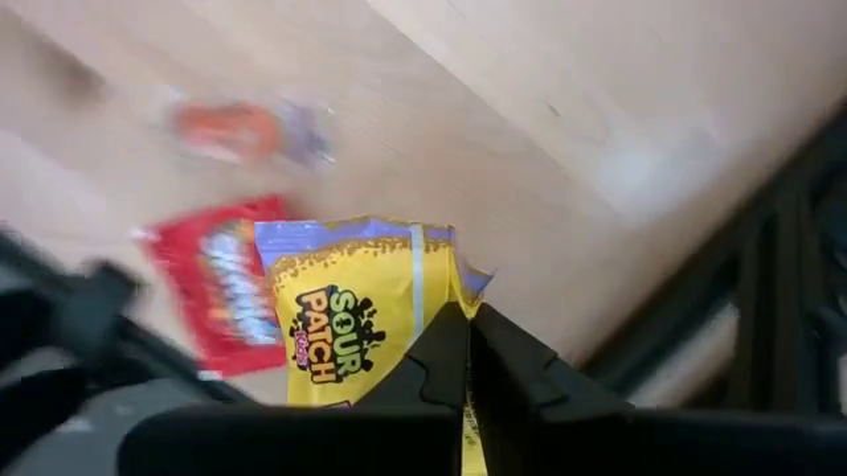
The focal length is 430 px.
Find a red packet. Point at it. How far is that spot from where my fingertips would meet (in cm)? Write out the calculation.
Where the fingertips would meet: pixel (465, 314), depth ~ 10.9 cm
Red packet: pixel (201, 246), depth ~ 19.0 cm
Forward = object depth - fingertip depth = 19.0 - 10.9 = 8.1 cm
Right of the fingertips ~ -10.9 cm
Down from the fingertips ~ -1.6 cm
Distance = sqrt(forward**2 + right**2 + down**2) = sqrt(8.1**2 + (-10.9)**2 + (-1.6)**2) = 13.7 cm
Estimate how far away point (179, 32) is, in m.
0.176
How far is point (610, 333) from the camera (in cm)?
19.7
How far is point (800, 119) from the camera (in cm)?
17.2
